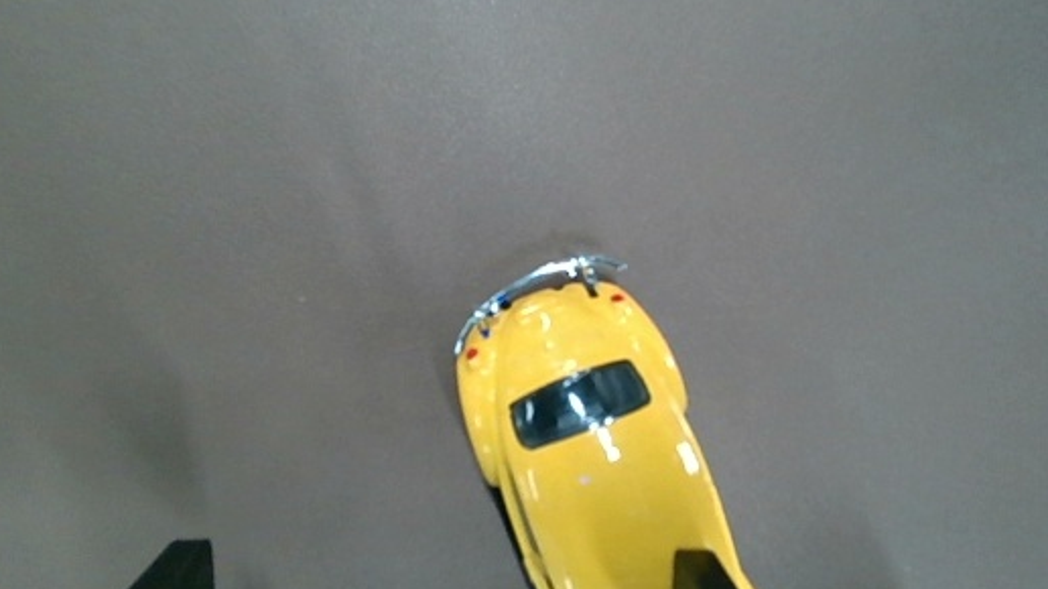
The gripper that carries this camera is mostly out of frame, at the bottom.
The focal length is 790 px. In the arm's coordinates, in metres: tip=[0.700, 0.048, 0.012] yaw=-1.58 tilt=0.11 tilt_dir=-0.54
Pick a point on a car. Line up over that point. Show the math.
Car: at (571, 395)
Where the gripper would land: (451, 534)
Offset right in the image ~ 0.024 m
Offset up in the image ~ 0.036 m
Image right, in the arm's axes = (cos(yaw), sin(yaw)) = (cos(-1.58), sin(-1.58)) = (-0.009, -1.000)
Image up, in the arm's axes = (-sin(yaw), cos(yaw)) = (1.000, -0.009)
Move = offset right * image right + offset up * image up = 0.024 * (-0.009, -1.000) + 0.036 * (1.000, -0.009) = (0.036, -0.024) m
Goal = tip + move = (0.700, 0.048) + (0.036, -0.024) = (0.736, 0.024) m
Distance to move = sqrt(0.036**2 + (-0.024)**2) = 0.043 m
Lined up before moving (within 0.02 m)? 0.043 >= 0.02, so no
